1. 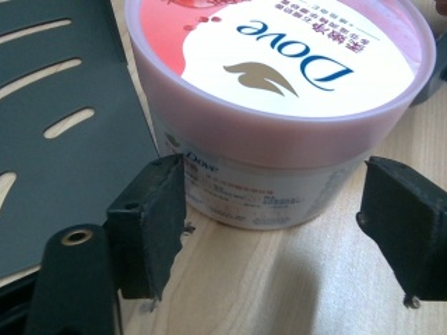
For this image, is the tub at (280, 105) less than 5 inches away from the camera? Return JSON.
{"answer": true}
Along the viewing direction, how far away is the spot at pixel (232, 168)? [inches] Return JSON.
{"answer_in": 3.7}
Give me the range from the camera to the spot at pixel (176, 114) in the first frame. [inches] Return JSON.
{"answer_in": 3.6}
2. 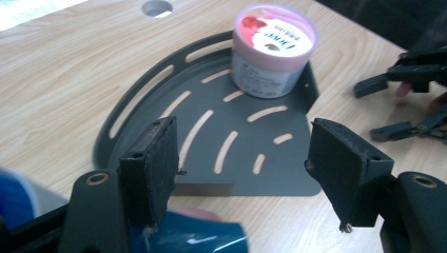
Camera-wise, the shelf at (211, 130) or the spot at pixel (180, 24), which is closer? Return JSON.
{"answer": "shelf at (211, 130)"}
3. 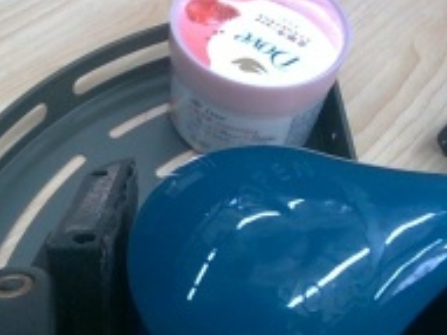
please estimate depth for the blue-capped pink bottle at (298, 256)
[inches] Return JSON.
{"answer_in": 2.9}
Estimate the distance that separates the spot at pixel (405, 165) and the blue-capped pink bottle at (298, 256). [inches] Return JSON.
{"answer_in": 10.6}
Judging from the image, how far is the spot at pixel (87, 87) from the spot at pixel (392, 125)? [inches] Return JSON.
{"answer_in": 7.8}
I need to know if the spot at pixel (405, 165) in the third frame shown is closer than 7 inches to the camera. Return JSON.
{"answer": false}
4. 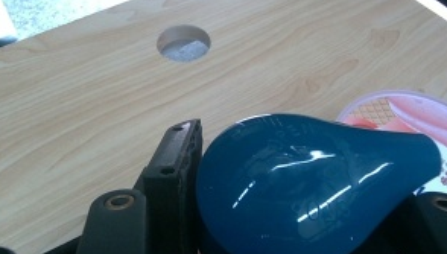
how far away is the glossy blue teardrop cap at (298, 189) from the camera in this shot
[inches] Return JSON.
{"answer_in": 2.8}
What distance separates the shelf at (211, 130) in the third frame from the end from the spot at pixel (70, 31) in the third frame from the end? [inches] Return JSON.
{"answer_in": 10.4}
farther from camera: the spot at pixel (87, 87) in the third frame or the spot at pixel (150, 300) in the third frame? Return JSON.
{"answer": "spot at pixel (87, 87) in the third frame"}
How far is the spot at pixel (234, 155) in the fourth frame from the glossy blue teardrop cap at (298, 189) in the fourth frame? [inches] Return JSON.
{"answer_in": 0.7}
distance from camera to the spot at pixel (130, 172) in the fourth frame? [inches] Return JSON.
{"answer_in": 9.3}
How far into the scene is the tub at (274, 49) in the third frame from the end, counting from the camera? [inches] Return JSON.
{"answer_in": 9.4}
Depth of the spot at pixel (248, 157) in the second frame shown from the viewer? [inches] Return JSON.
{"answer_in": 9.7}
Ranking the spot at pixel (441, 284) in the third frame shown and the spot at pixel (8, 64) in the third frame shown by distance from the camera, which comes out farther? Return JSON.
{"answer": "spot at pixel (8, 64) in the third frame shown"}
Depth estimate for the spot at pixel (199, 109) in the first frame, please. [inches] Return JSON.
{"answer_in": 3.2}
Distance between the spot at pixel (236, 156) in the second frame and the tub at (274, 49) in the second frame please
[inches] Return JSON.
{"answer_in": 4.7}
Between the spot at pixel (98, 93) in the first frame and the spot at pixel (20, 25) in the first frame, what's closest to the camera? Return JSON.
{"answer": "spot at pixel (98, 93) in the first frame"}
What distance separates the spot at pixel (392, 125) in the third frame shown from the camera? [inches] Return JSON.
{"answer_in": 13.5}
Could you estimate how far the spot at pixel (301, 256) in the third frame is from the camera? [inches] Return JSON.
{"answer_in": 2.9}
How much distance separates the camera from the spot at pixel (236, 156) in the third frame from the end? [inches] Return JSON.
{"answer_in": 9.7}
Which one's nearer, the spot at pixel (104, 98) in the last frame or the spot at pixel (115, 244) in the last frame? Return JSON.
{"answer": "spot at pixel (115, 244) in the last frame"}
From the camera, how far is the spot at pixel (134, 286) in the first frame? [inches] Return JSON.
{"answer_in": 2.9}
